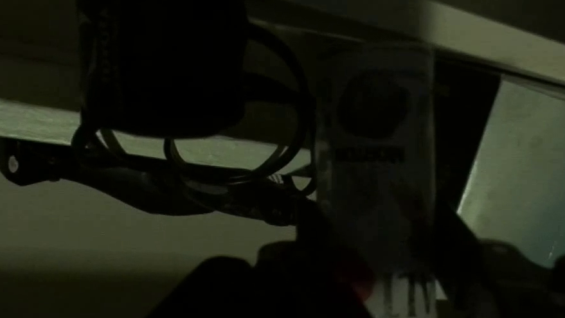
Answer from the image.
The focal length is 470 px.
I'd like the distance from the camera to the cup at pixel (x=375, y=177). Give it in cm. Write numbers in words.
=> fourteen centimetres
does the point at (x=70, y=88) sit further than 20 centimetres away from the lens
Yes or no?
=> yes
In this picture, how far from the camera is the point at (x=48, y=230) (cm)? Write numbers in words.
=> fifty-four centimetres
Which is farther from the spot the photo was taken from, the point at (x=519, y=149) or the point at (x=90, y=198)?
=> the point at (x=90, y=198)
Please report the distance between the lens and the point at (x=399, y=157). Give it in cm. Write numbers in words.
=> fourteen centimetres
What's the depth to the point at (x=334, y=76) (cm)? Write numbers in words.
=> fifteen centimetres
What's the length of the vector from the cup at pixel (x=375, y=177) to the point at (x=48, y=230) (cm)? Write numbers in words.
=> fifty centimetres
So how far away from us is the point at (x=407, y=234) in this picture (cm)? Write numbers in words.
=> fourteen centimetres
